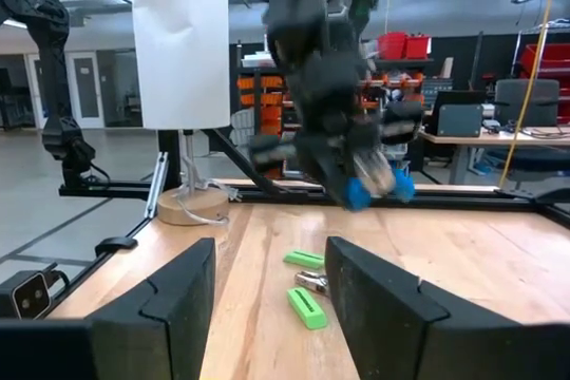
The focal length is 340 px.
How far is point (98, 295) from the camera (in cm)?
41.3
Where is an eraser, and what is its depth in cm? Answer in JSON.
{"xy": [311, 315], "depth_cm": 35.2}
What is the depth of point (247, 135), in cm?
266.3
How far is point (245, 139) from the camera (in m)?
2.776
